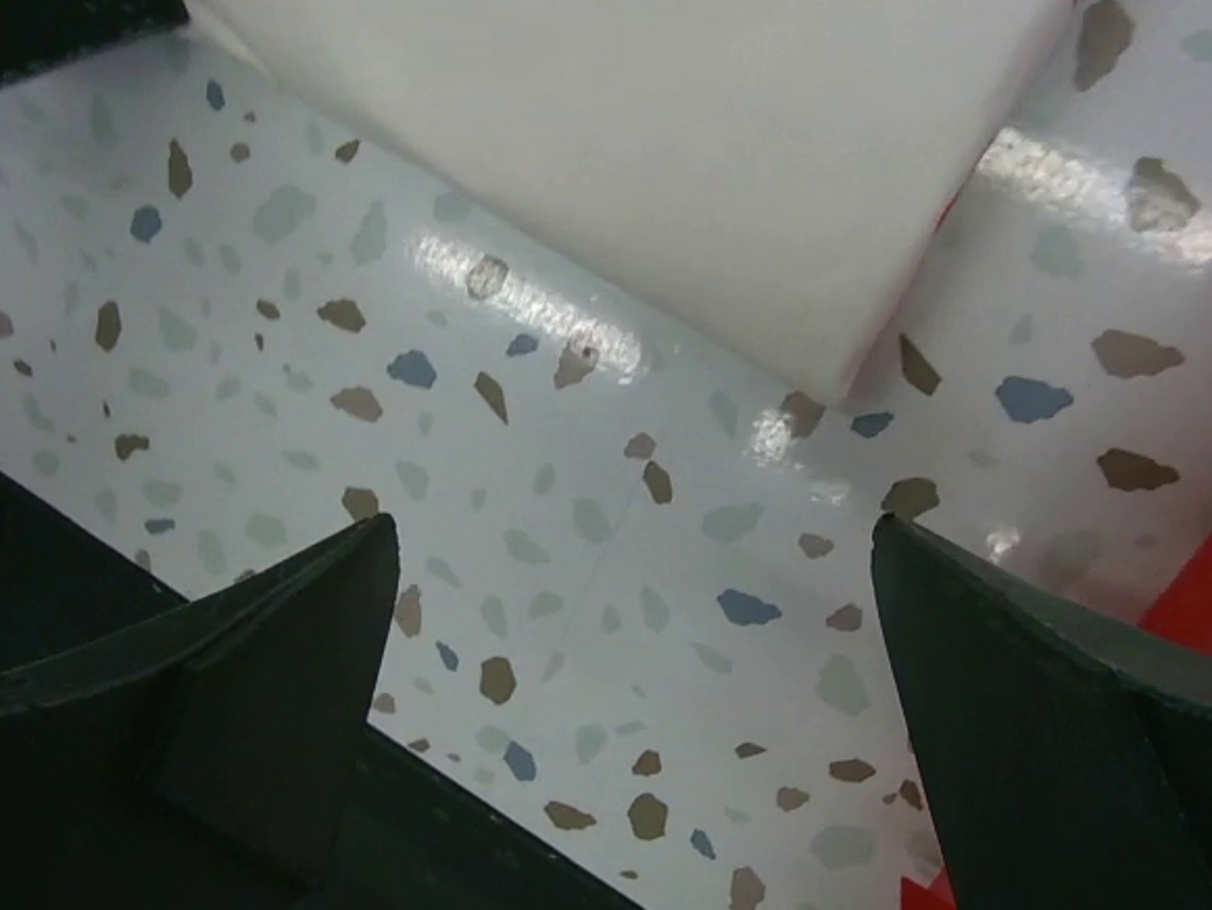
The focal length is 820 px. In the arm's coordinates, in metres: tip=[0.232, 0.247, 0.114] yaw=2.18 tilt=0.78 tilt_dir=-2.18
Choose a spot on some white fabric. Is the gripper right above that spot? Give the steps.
White fabric: at (737, 117)
Spot straight below the gripper: (746, 448)
Offset right in the picture ≈ 0.001 m
Offset up in the picture ≈ 0.089 m
Picture right, in the arm's axes = (cos(yaw), sin(yaw)) = (cos(2.18), sin(2.18)) = (-0.572, 0.820)
Picture up, in the arm's axes = (-sin(yaw), cos(yaw)) = (-0.820, -0.572)
Move = offset right · picture right + offset up · picture up = 0.001 · (-0.572, 0.820) + 0.089 · (-0.820, -0.572) = (-0.074, -0.050) m
Target = tip + move = (0.232, 0.247) + (-0.074, -0.050) = (0.158, 0.197) m
Length of the move = √((-0.074)² + (-0.050)²) = 0.089 m
Lined up (within 0.02 m)? 0.089 ≥ 0.02, so no
